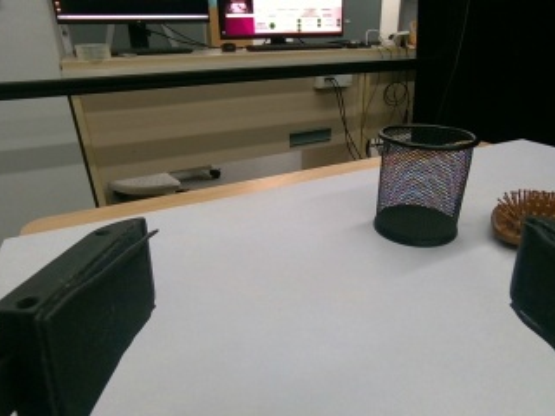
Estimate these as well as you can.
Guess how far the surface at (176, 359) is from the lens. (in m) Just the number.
0.239
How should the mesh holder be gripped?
Gently, so the mesh doesn't bend
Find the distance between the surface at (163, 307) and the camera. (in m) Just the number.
0.287
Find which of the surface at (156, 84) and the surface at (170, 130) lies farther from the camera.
surface at (170, 130)
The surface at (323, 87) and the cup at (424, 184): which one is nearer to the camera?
cup at (424, 184)
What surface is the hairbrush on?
A white-covered table
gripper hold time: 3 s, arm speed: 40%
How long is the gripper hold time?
3 s
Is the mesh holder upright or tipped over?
It is standing upright.
